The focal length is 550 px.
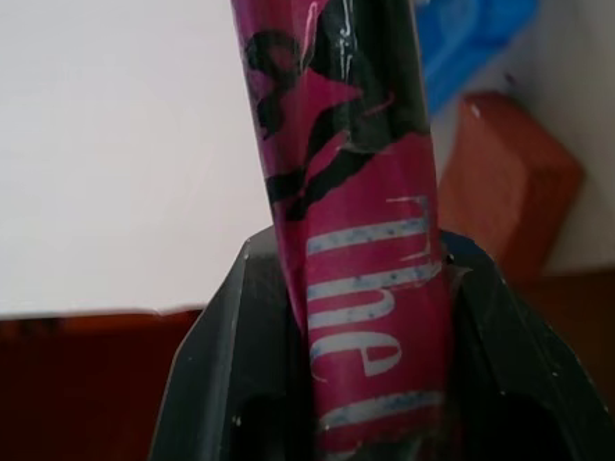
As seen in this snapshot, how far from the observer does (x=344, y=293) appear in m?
0.06

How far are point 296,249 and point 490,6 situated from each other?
0.35 meters

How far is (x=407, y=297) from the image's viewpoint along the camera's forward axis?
60mm

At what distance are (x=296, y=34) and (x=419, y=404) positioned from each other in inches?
1.76

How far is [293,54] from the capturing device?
0.06m

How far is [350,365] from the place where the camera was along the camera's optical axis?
0.199 ft

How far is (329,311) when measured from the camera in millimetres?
61

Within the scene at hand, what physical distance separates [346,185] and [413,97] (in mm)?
13

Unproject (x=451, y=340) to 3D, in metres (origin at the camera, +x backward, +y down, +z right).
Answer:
(-0.065, 0.013, 0.017)

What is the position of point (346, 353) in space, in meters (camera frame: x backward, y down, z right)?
(-0.061, 0.014, 0.004)

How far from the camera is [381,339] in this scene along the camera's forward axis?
6.0cm

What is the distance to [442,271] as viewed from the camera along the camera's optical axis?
0.208ft

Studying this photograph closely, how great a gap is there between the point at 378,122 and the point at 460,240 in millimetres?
28

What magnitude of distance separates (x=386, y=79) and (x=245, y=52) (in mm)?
18

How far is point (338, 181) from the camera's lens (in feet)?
0.20

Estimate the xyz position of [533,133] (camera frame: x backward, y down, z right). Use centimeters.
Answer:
(-39.1, -7.0, 16.3)

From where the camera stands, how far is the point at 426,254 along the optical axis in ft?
0.20

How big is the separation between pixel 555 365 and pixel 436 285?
16mm
